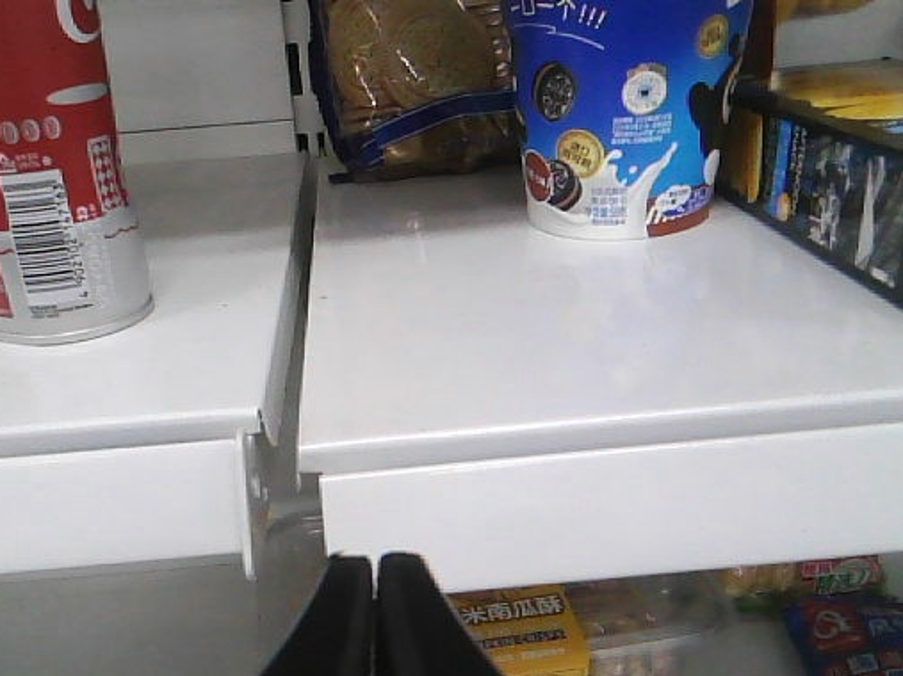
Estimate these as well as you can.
To slide the blue snack cup away from the centre of the photo, which side of it should you push on, left or right? -> left
Stitching this image onto the left end of a panorama, would the blue snack cup sit nearer the stitch line than the far edge? -> yes
